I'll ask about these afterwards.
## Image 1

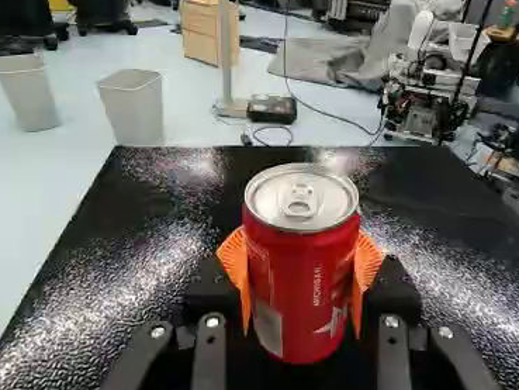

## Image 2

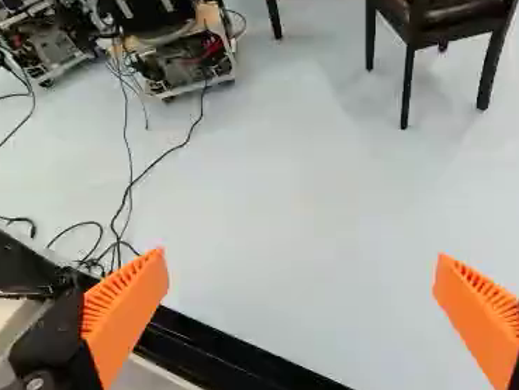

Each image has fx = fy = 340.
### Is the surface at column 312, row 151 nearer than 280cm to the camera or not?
Yes

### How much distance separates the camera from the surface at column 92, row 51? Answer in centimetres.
About 217.7cm

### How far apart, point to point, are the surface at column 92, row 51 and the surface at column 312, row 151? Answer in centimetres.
About 162.9cm

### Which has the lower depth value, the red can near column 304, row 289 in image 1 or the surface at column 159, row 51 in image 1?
The red can near column 304, row 289 in image 1

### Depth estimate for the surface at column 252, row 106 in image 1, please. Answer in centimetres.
About 241.6cm

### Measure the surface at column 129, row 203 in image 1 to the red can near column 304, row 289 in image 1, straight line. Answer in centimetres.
About 25.0cm

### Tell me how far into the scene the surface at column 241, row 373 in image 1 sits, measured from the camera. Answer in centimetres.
About 22.8cm

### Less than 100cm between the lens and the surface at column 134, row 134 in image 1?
No

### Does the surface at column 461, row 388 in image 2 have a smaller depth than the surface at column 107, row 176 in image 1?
No

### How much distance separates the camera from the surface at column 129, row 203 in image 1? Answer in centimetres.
About 36.3cm

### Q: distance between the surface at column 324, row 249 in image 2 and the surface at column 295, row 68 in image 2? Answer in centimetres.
About 102.5cm

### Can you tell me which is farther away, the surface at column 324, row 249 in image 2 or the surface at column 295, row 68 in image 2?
The surface at column 295, row 68 in image 2

